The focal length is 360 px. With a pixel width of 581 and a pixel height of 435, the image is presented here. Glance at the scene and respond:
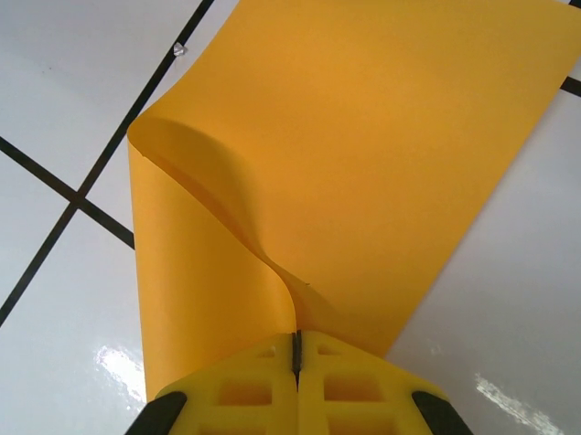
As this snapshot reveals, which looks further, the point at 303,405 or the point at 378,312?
the point at 378,312

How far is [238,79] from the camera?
112 mm

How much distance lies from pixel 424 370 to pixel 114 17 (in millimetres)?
150

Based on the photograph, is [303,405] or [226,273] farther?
[226,273]

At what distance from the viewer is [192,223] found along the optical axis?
4.07 inches

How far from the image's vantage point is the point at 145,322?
101 millimetres

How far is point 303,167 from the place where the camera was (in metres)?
0.104

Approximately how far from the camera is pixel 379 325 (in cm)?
9.3

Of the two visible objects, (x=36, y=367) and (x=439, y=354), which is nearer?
(x=439, y=354)

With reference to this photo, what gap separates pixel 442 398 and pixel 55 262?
11.7 cm

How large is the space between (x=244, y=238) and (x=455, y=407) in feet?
0.228

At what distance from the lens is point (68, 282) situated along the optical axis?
113 millimetres

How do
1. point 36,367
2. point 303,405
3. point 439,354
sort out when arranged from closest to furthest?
point 303,405 → point 439,354 → point 36,367

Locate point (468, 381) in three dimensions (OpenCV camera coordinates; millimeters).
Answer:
(44, 40, 88)

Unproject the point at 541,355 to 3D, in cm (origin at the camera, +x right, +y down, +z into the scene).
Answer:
(6.0, 3.3, 8.6)

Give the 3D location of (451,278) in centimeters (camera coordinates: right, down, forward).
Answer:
(4.1, 1.6, 9.2)

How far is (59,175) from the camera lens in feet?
0.395

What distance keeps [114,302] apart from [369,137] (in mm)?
90

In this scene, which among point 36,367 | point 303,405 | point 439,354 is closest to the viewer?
point 303,405

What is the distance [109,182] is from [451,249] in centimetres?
10.5

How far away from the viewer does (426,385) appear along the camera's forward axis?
0.211ft

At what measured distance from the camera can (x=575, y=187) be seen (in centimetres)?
9.0
